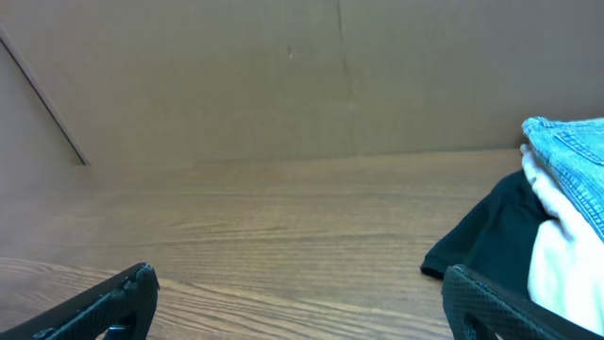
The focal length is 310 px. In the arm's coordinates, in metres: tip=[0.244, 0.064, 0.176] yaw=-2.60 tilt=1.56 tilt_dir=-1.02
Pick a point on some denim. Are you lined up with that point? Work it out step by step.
Denim: at (571, 156)
Going straight down, the gripper lands: below the image
Offset right in the image ≈ 0.295 m
Offset up in the image ≈ 0.254 m
Image right, in the arm's axes = (cos(yaw), sin(yaw)) = (cos(-2.60), sin(-2.60)) = (-0.857, -0.516)
Image up, in the arm's axes = (-sin(yaw), cos(yaw)) = (0.516, -0.857)
Move = offset right · image right + offset up · image up = 0.295 · (-0.857, -0.516) + 0.254 · (0.516, -0.857) = (-0.122, -0.370) m
Target = tip + move = (0.244, 0.064) + (-0.122, -0.370) = (0.122, -0.306) m
Distance to move = √((-0.122)² + (-0.370)²) = 0.390 m
Lined up (within 0.02 m)? 0.390 ≥ 0.02, so no
